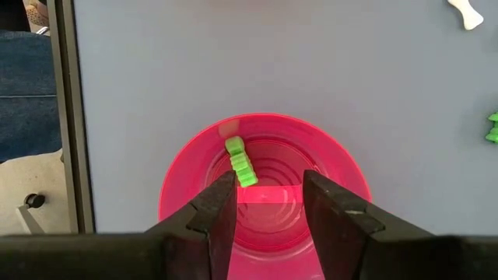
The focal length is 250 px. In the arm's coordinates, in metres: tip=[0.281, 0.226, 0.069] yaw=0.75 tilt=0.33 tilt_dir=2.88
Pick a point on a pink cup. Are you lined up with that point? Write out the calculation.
Pink cup: pixel (289, 148)
Where the gripper would land: (281, 157)
Gap right in the image: about 0.007 m
Gap up in the image: about 0.007 m
Image right, in the arm's axes = (cos(yaw), sin(yaw)) = (cos(0.75), sin(0.75)) = (0.732, 0.682)
Image up, in the arm's axes = (-sin(yaw), cos(yaw)) = (-0.682, 0.732)
Move = gap right * image right + gap up * image up = 0.007 * (0.732, 0.682) + 0.007 * (-0.682, 0.732) = (0.000, 0.010) m
Goal = tip + move = (0.281, 0.226) + (0.000, 0.010) = (0.281, 0.236) m
Distance to move = sqrt(0.000^2 + 0.010^2) = 0.010 m
Lined up (within 0.02 m)? 0.010 < 0.02, so yes
